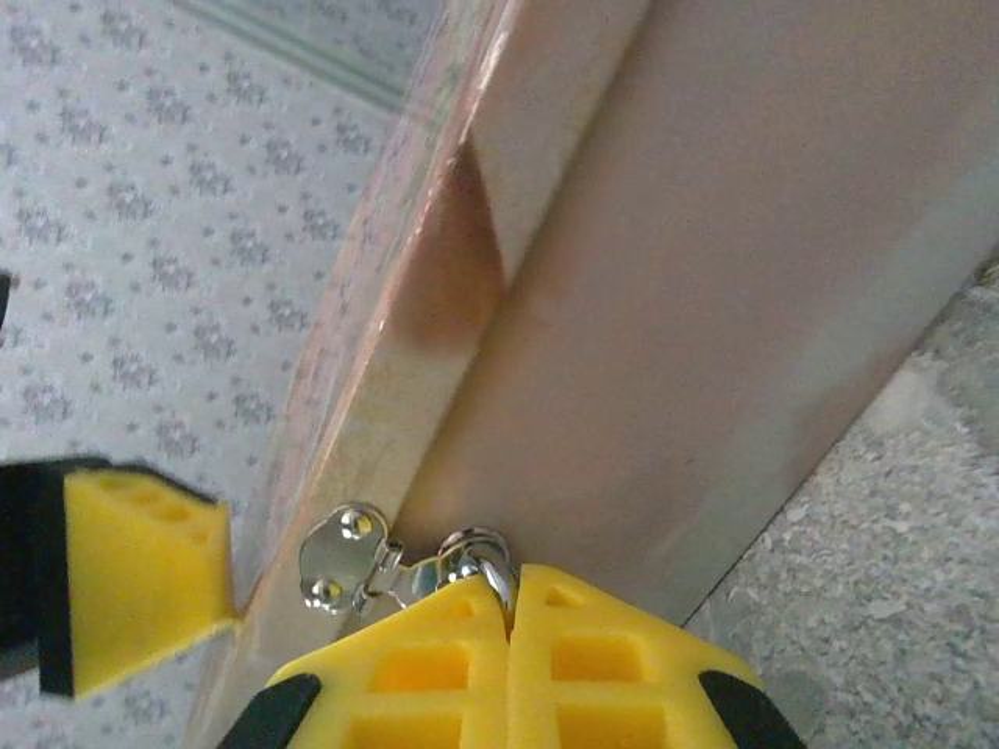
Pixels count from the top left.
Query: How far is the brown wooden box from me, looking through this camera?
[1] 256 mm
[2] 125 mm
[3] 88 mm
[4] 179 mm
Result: [3]
